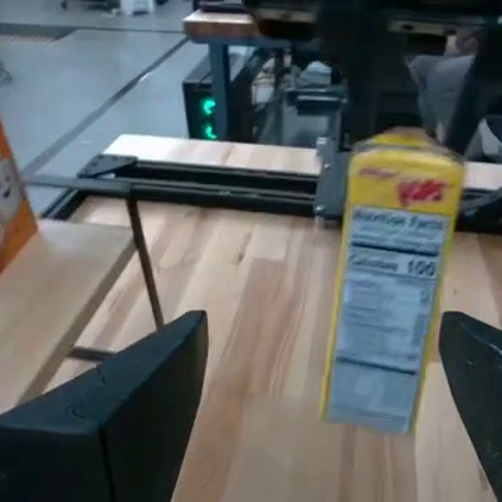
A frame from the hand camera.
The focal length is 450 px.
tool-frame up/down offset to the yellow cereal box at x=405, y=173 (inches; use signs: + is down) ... -1
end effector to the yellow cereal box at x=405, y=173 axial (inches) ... 3
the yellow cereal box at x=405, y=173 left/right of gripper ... right
